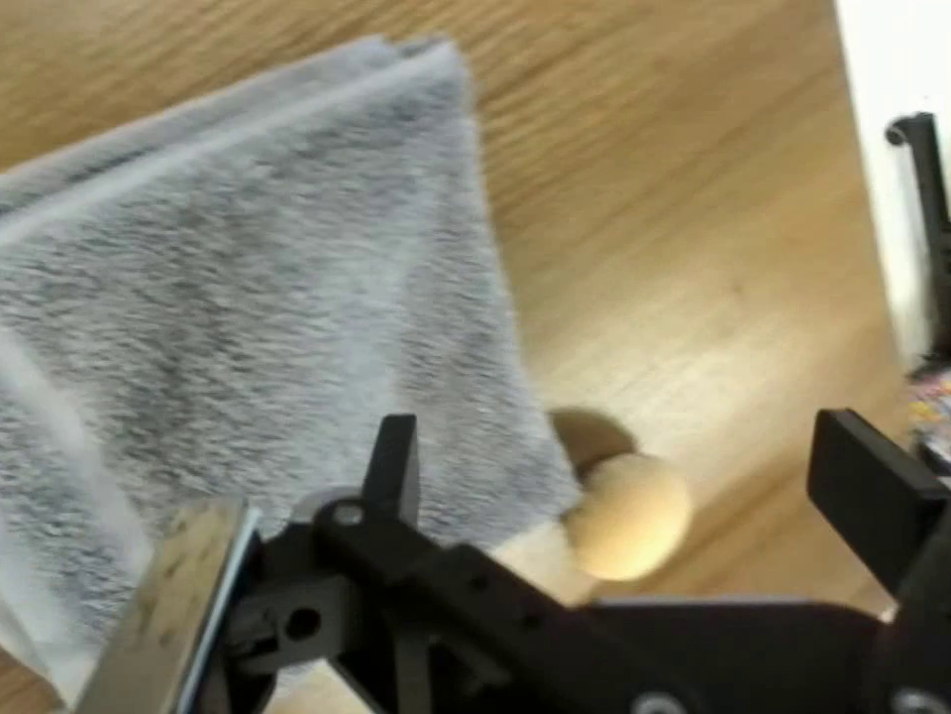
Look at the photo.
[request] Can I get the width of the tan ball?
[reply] 43 millimetres.
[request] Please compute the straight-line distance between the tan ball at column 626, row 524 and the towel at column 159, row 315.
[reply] 176 millimetres.
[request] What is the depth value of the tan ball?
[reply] 273 millimetres.
